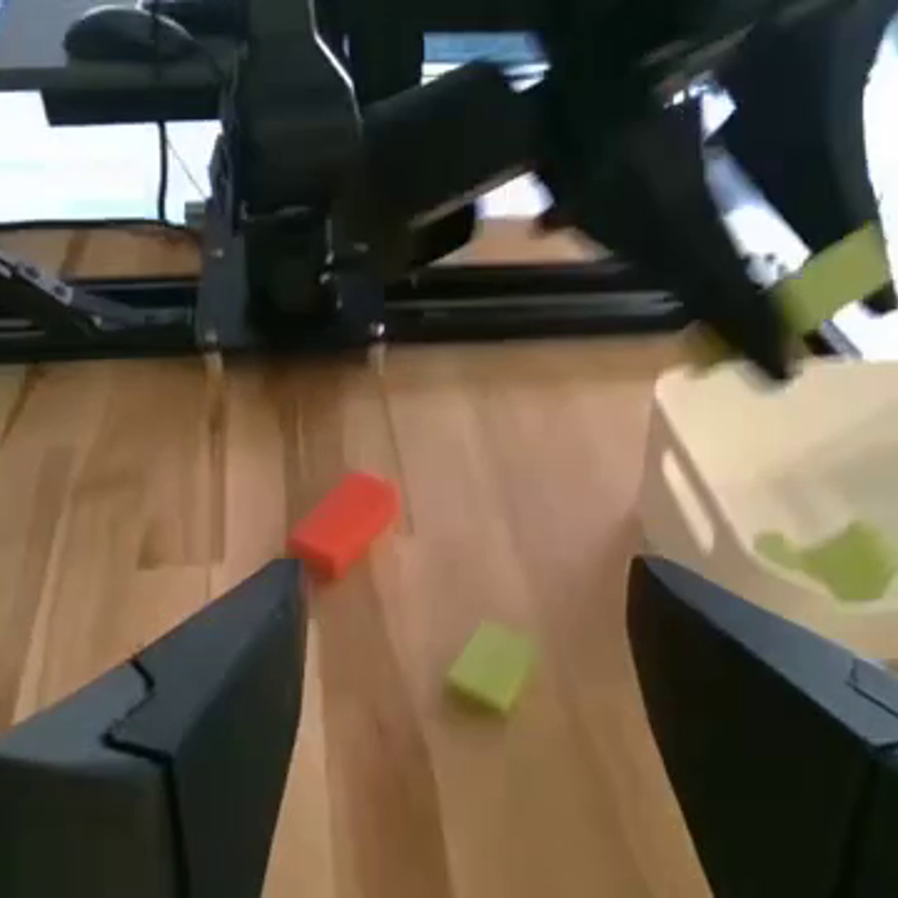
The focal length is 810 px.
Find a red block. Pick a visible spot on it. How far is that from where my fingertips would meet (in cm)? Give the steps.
Where the fingertips would meet: pixel (478, 589), depth ~ 10.9 cm
Red block: pixel (360, 510), depth ~ 43.0 cm
Forward = object depth - fingertip depth = 43.0 - 10.9 = 32.1 cm
Right of the fingertips ~ -3.1 cm
Down from the fingertips ~ 1.2 cm
Distance = sqrt(forward**2 + right**2 + down**2) = sqrt(32.1**2 + (-3.1)**2 + 1.2**2) = 32.3 cm
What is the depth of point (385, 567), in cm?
41.8
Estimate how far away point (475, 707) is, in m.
0.36
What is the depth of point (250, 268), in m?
0.52
